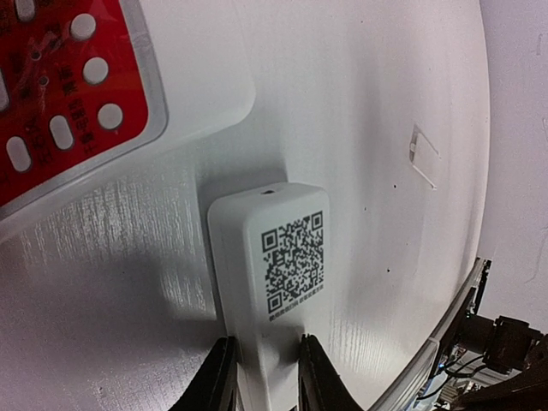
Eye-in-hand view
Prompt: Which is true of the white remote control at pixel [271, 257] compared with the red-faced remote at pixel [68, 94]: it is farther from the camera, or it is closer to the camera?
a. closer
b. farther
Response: b. farther

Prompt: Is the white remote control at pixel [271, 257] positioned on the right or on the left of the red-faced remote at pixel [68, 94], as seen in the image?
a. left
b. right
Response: b. right

